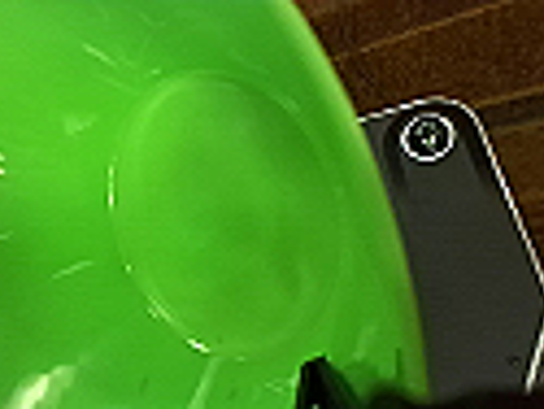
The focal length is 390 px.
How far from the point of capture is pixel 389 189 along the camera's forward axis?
1.491ft

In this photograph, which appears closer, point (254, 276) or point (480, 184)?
point (254, 276)

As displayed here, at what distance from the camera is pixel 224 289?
0.543ft

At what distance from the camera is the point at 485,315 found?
1.233 feet

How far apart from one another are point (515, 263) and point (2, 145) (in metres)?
0.416

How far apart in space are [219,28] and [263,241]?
78 millimetres

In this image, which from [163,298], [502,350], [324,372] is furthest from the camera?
[502,350]

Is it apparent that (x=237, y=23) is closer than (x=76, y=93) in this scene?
Yes

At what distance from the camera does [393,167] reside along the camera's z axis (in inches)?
17.89

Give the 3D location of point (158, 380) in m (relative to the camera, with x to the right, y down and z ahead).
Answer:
(-0.048, 0.075, 0.168)

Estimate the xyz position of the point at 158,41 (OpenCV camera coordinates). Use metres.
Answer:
(-0.043, -0.062, 0.149)

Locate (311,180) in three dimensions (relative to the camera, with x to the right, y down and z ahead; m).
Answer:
(0.014, -0.009, 0.140)

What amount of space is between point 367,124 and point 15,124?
400 mm

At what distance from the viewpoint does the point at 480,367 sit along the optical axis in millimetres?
366

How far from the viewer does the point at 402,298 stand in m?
0.097

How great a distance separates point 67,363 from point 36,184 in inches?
3.03

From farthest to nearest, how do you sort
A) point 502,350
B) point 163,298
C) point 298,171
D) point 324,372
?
1. point 502,350
2. point 163,298
3. point 298,171
4. point 324,372

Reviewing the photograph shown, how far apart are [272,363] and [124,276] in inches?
3.02

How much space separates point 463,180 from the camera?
1.378 feet

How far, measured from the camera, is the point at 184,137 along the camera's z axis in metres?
0.165

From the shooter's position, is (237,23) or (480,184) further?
(480,184)

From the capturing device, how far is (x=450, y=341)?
1.255ft
